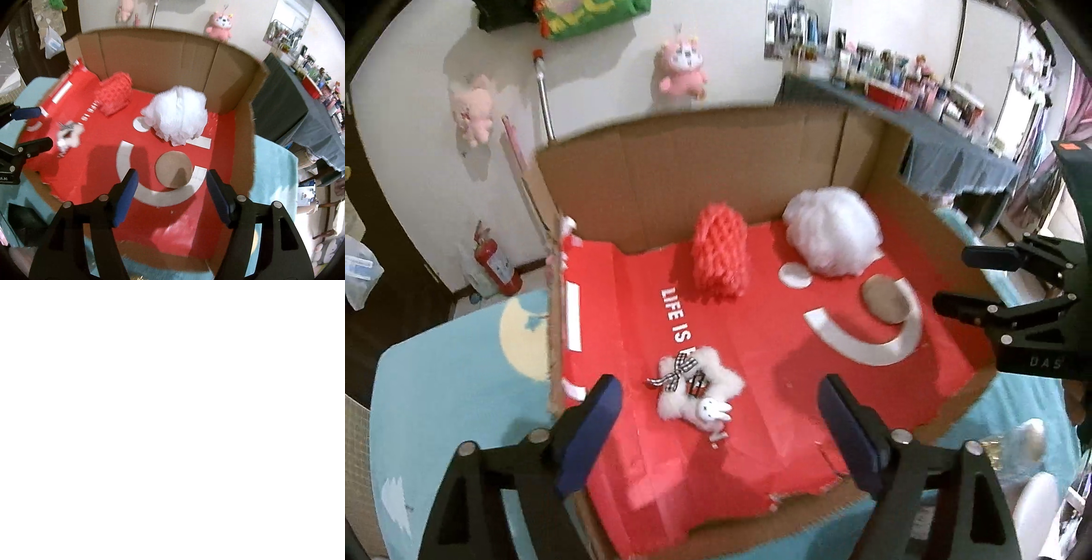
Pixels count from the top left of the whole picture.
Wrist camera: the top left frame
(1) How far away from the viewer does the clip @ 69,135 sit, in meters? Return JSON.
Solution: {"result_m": 0.183}
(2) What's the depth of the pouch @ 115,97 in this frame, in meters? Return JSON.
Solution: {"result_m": 0.201}
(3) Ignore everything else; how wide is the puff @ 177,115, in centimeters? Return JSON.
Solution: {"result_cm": 8.7}
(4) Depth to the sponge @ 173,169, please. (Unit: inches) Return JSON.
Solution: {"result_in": 7.2}
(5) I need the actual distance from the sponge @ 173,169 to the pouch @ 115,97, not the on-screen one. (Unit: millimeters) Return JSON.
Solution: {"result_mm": 148}
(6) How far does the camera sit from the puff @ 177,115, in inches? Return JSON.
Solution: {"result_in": 6.8}
